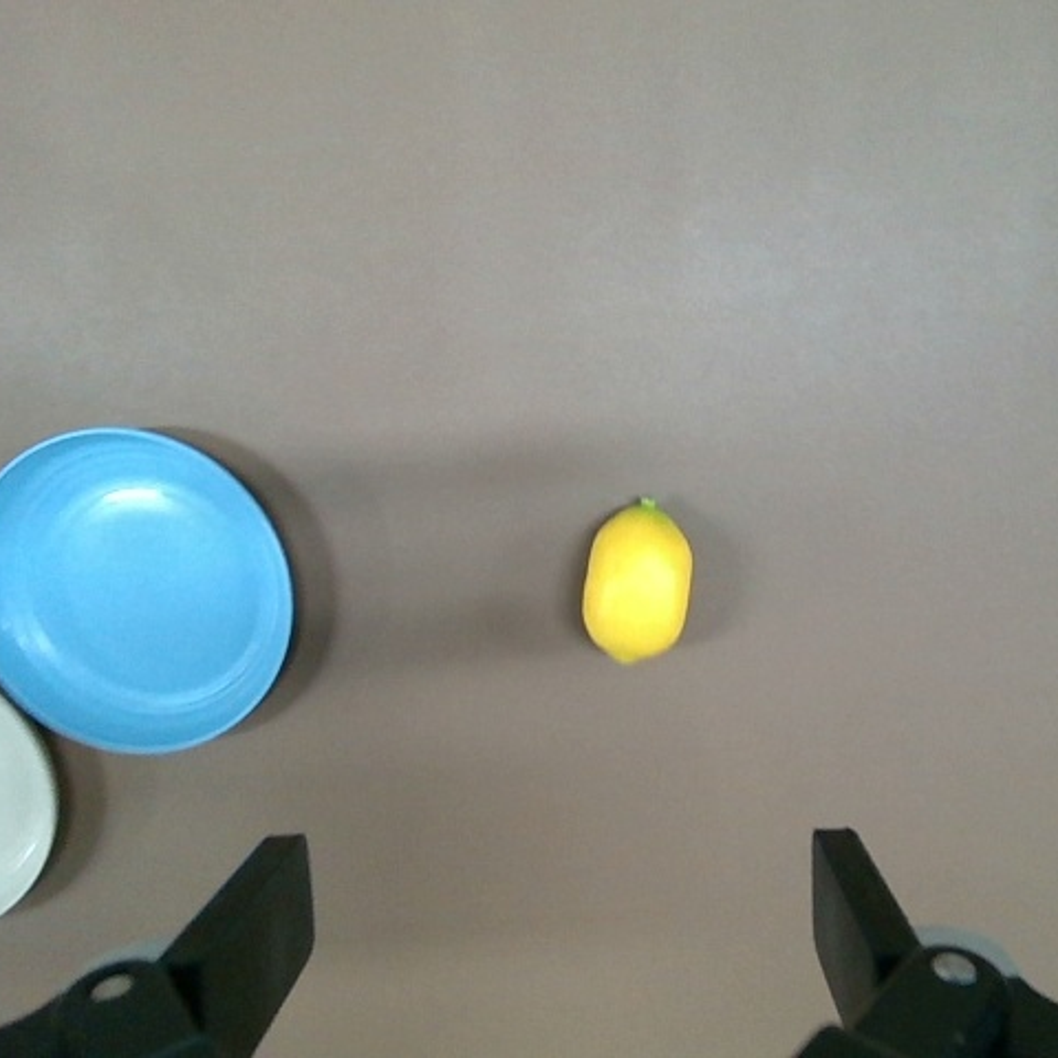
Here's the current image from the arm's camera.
For a two-finger grasp, how wide is the yellow lemon?
A. 0.04m B. 0.09m C. 0.02m D. 0.06m
D.
please estimate depth for the yellow lemon
A. 0.45m B. 0.86m
A.
How far back from the lens is the blue plate?
A. 0.51m B. 0.25m
A.
Length of the yellow lemon (longest side)?
A. 0.05m B. 0.09m C. 0.01m D. 0.03m
B.
Calculate the distance from the blue plate at pixel (x=128, y=591) to the yellow lemon at pixel (x=638, y=583).
A. 0.31m B. 0.16m C. 0.08m
A.
